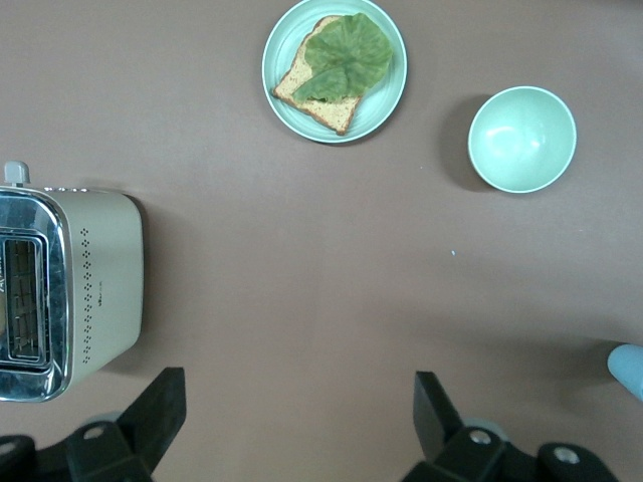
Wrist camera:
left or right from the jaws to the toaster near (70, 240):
left
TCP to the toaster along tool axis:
274mm
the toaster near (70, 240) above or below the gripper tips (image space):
above
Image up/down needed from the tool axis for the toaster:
up
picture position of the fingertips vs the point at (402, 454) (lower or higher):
higher
